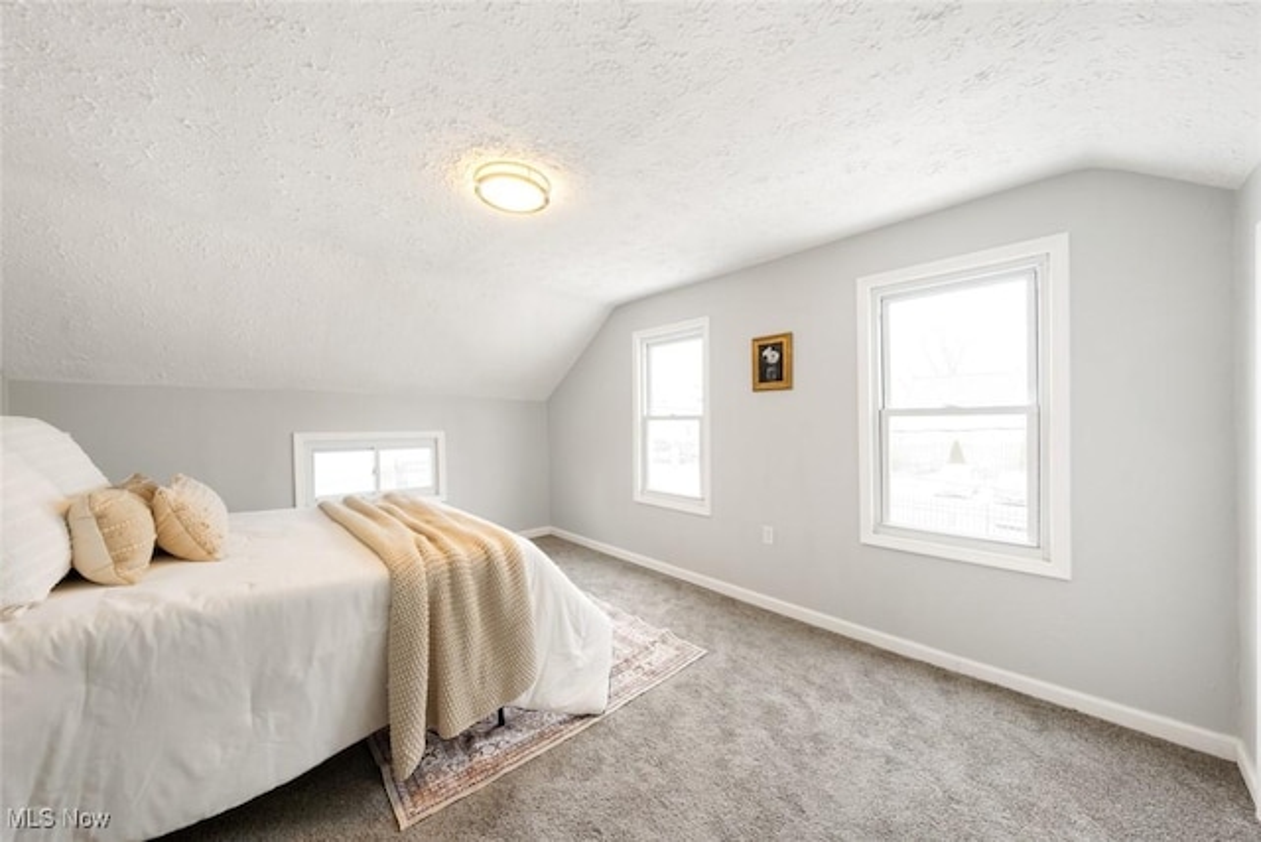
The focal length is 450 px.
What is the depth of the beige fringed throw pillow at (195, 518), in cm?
161.5
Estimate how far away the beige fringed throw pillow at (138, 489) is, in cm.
184.8
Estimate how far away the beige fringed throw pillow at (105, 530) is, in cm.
141.5
